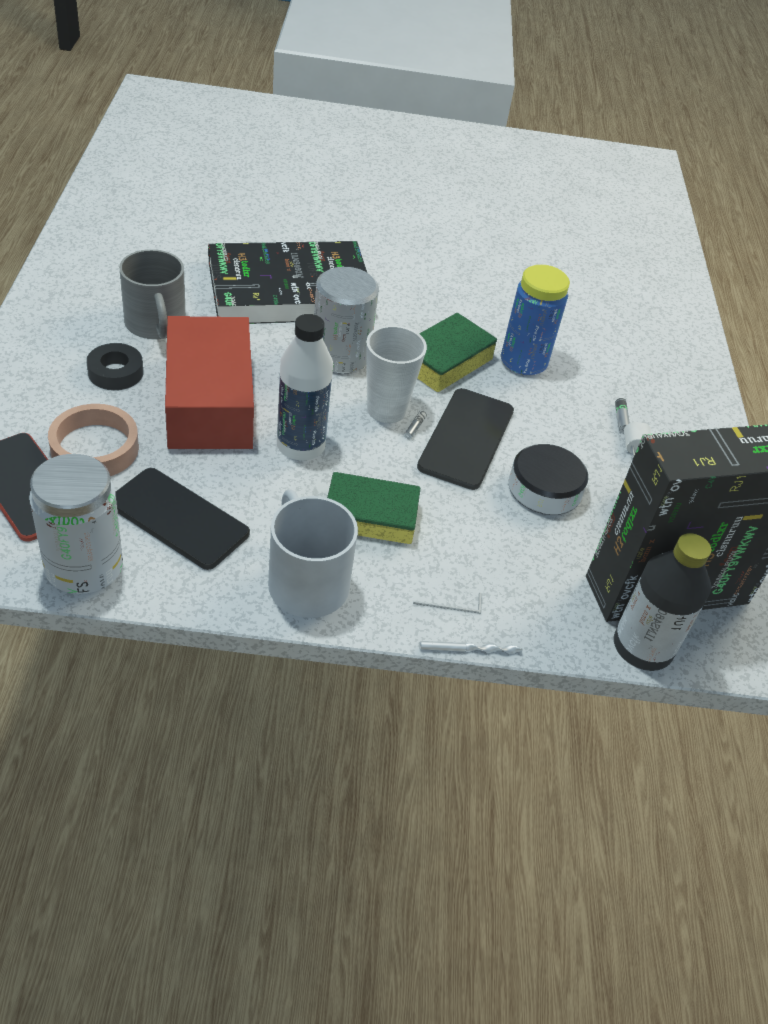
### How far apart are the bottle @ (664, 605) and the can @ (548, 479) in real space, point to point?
23.5 cm

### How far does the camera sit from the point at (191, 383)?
112.4 cm

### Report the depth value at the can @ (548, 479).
112.6 cm

